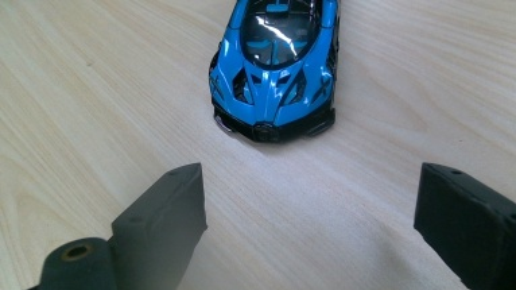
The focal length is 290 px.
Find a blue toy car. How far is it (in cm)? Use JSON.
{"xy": [272, 69], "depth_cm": 15.1}
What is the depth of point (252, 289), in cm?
12.7
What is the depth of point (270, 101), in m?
0.15
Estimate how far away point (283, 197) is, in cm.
14.4
